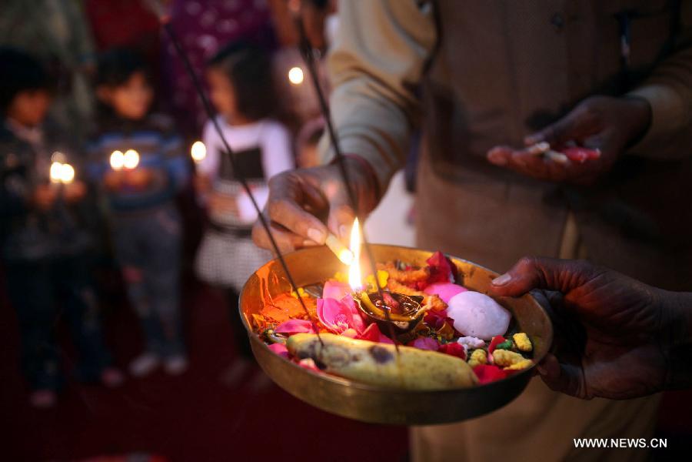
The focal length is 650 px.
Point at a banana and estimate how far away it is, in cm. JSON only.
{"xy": [383, 363], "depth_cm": 55.3}
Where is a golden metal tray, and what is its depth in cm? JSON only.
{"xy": [370, 394], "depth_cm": 51.3}
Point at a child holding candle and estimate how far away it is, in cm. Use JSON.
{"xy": [223, 184], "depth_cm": 174.0}
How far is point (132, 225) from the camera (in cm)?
178.4
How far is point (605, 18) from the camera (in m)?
0.823
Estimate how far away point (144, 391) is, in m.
1.767
